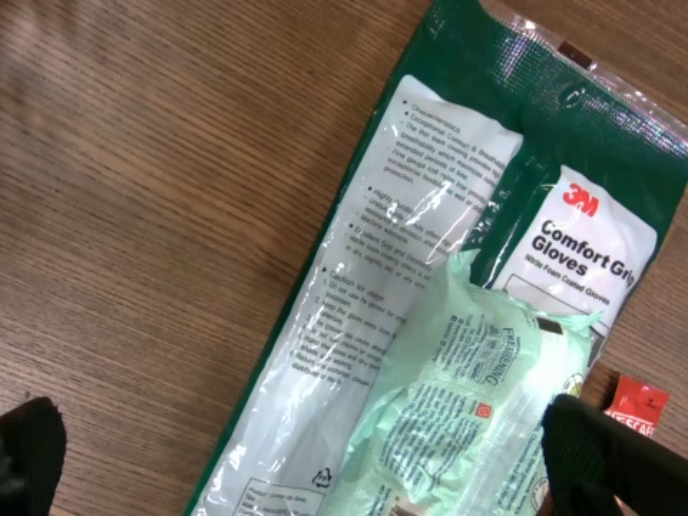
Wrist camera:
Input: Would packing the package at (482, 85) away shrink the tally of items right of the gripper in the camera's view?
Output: Yes
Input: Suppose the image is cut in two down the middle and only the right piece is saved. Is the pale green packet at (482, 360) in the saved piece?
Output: Yes
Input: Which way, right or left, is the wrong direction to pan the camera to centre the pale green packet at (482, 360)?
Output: Left
